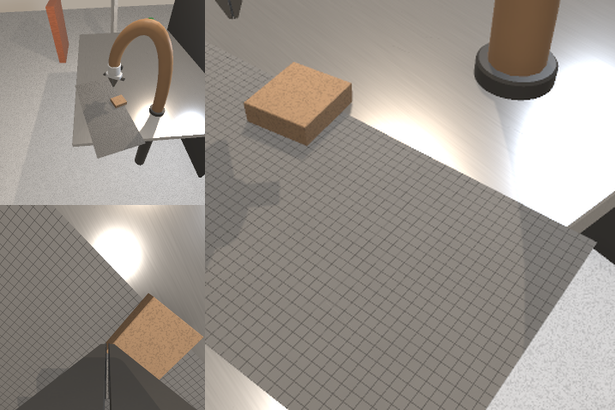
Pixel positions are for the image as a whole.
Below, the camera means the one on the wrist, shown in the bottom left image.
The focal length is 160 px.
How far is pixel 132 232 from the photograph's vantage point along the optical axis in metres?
0.172

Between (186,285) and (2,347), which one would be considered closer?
(186,285)

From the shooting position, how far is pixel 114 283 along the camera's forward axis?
18.6 cm

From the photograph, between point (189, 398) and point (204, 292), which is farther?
point (189, 398)

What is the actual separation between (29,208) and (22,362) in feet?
0.614

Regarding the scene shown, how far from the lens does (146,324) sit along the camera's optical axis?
6.75 inches

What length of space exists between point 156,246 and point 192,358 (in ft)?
0.487

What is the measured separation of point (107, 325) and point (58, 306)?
0.064 meters

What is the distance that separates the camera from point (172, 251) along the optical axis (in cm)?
17.6

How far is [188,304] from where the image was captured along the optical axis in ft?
0.624

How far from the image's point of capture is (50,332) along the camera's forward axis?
8.03 inches

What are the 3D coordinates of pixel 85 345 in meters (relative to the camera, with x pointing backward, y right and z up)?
(-0.207, -0.022, -0.049)

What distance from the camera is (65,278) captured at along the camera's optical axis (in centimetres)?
18.6

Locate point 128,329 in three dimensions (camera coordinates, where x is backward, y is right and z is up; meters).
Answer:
(-0.174, 0.028, -0.024)

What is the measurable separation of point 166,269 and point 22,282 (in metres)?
0.168

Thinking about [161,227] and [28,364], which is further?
[28,364]

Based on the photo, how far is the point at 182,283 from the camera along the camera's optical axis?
184 millimetres
